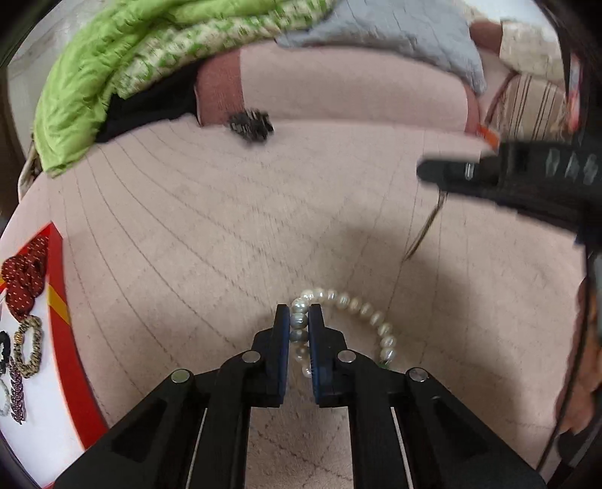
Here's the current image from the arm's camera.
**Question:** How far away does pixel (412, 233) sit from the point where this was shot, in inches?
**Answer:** Somewhere near 8.0 inches.

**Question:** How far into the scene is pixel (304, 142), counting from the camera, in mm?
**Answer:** Maybe 317 millimetres.

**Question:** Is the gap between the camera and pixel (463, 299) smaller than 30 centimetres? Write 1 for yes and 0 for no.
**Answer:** 1

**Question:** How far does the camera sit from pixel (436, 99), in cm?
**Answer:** Maybe 43.1 centimetres.

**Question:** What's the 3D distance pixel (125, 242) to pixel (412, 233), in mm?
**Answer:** About 276 millimetres.

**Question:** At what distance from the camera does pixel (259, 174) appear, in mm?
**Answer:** Maybe 250 millimetres.

